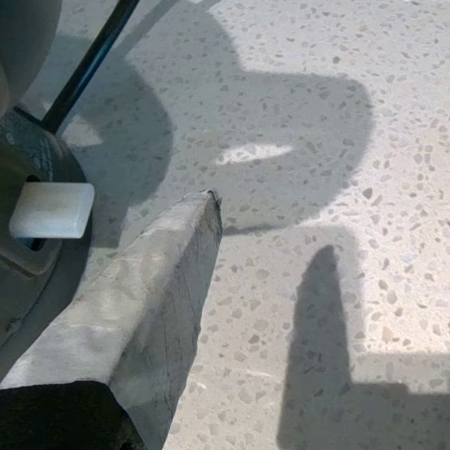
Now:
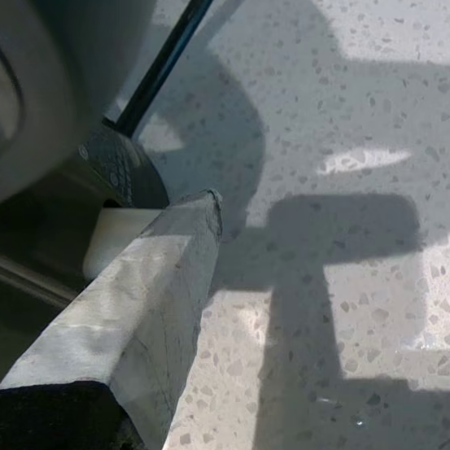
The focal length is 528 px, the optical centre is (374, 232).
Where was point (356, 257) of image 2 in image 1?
[245, 230]
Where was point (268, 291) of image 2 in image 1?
hidden
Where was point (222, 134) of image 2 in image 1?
[136, 132]
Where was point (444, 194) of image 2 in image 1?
[319, 180]
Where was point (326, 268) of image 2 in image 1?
[220, 239]
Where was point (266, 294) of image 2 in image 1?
hidden
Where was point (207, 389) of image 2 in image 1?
hidden
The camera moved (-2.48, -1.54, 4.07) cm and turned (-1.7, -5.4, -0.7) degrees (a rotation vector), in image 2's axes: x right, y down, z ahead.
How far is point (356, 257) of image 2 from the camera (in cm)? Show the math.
In image 1: (245, 230)
Lens distortion: small
Corrected for the turn = (245, 230) rotated by (1.7, 5.4, 0.7) degrees = (297, 213)
Parallax in x = 297 - 356 = -59 px
Pixels from centre = 297 - 374 = -77 px
Depth = (focal length × move right - pixels from centre × move ahead) / parallax = (528 × (-2.48) - (-77) × 4.07) / (-59) = (-1309.44 - (-313.39)) / (-59) = -996.05 / (-59) = 16.9 cm
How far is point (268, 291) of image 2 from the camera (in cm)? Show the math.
In image 1: hidden, so can't triangulate
Depth by eye ≈ 16.3 cm
